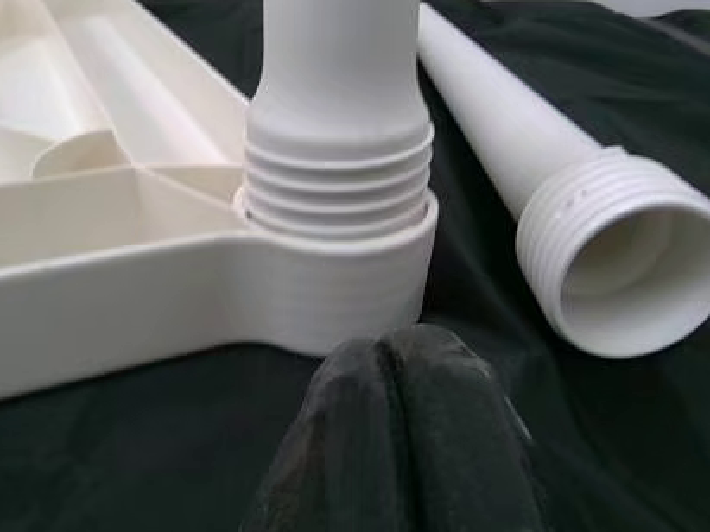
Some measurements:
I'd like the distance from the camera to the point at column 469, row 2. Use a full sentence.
The distance from the camera to the point at column 469, row 2 is 53.2 centimeters.
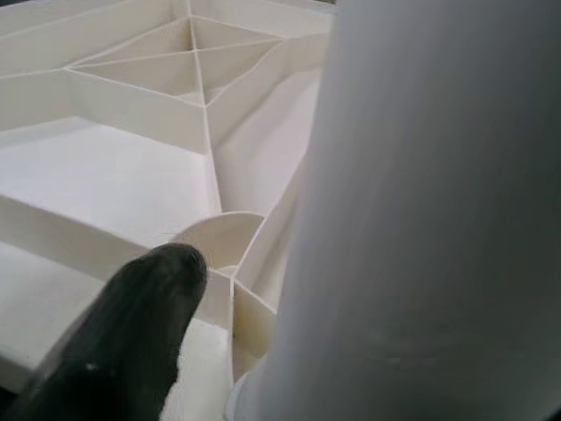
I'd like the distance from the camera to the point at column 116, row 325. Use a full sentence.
The distance from the camera to the point at column 116, row 325 is 6.0 centimeters.
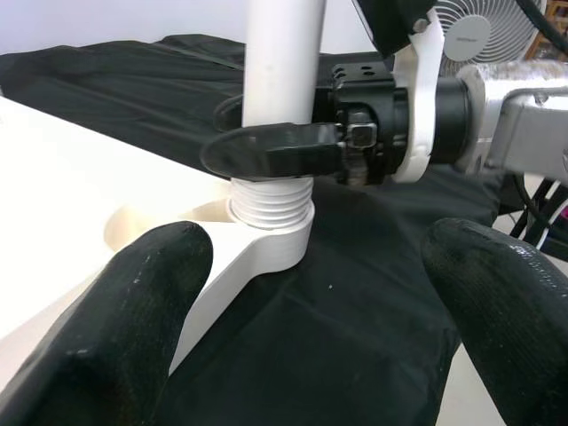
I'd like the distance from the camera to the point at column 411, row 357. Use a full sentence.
The distance from the camera to the point at column 411, row 357 is 18.3 centimeters.
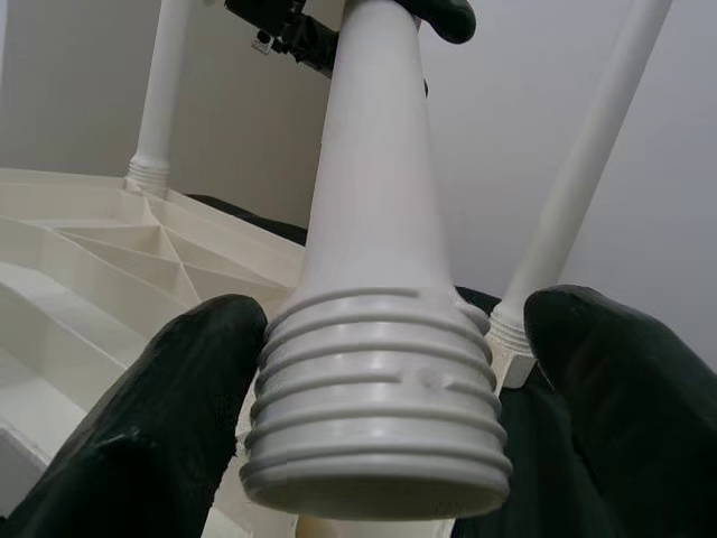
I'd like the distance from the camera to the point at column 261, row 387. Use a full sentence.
The distance from the camera to the point at column 261, row 387 is 8.1 centimeters.
